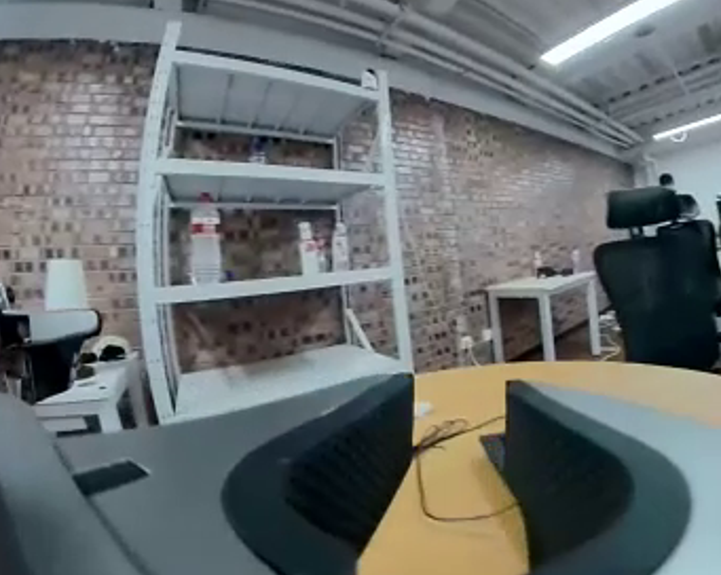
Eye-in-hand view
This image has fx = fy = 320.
- Say the depth of the surface at [417, 354]. Answer in m. Round it. Reply in plain English.
- The surface at [417, 354] sits about 2.1 m away.
- depth from camera for the surface at [318, 28]
Answer in m. Round it. Reply in plain English.
- Its depth is about 1.8 m.
- Report the point-to-point distance between the surface at [715, 140] and the surface at [318, 28]. Answer in m. Round it. Reply in plain English.
- It comes to 4.4 m.
- Please tell me the depth of the surface at [468, 516] as seen from the camera. Answer in m. Round it. Reply in plain English.
- 0.3 m.
- What's the distance from my viewpoint to the surface at [320, 250]? Answer in m. Round it. Reply in plain English.
- 1.9 m, roughly.
- Tell which is farther away: the surface at [261, 77] or the surface at [436, 269]. Reply in plain English.
- The surface at [436, 269] lies farther out.
- In this picture, how far from the camera is the surface at [715, 140]? Answer in m. Round it. Reply in plain English.
- I'd estimate 1.9 m.
- Measure the straight-line distance from the surface at [417, 354] to the surface at [261, 77]. Answer in m. Round it. Reply in plain English.
- Looks like 1.8 m.
